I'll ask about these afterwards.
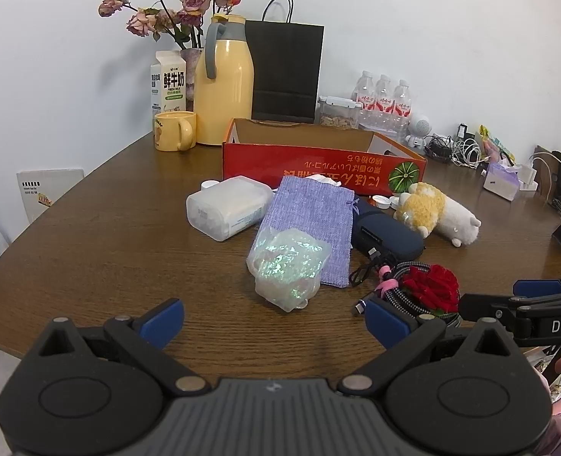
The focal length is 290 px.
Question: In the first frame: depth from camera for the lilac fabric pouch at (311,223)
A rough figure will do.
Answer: ~0.31 m

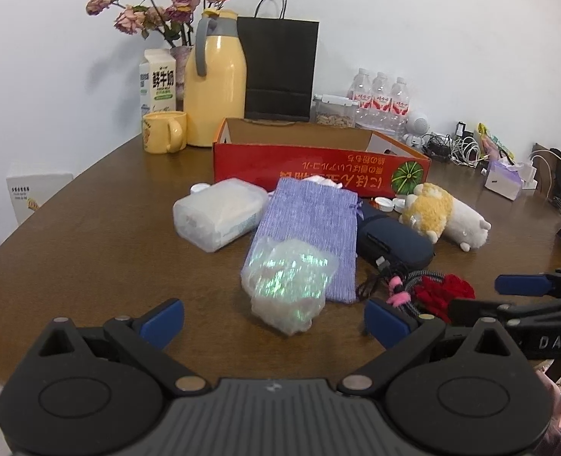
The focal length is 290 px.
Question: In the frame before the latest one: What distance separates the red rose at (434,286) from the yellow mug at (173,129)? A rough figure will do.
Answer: ~0.55 m

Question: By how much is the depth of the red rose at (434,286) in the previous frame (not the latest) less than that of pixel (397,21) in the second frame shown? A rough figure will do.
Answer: 0.43 m

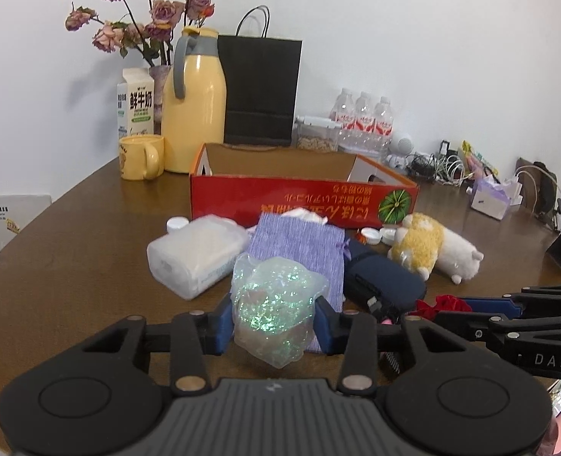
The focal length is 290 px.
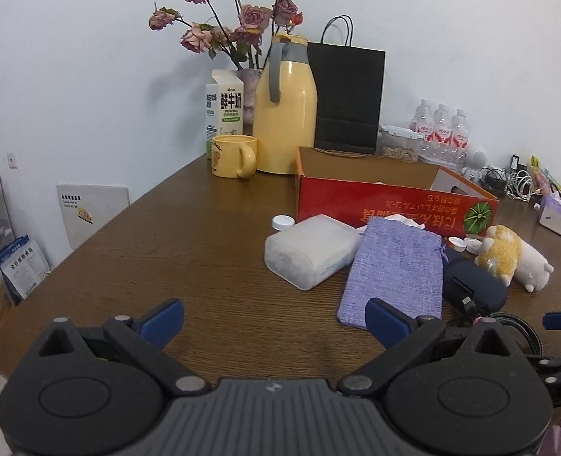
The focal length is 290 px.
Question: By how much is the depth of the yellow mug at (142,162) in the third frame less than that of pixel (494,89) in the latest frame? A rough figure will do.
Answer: 0.17 m

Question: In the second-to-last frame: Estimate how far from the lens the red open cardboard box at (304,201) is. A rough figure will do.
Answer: ~0.37 m

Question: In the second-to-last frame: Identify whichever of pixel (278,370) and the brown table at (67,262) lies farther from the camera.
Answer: The brown table at (67,262)

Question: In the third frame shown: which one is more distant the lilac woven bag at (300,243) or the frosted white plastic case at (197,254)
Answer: The lilac woven bag

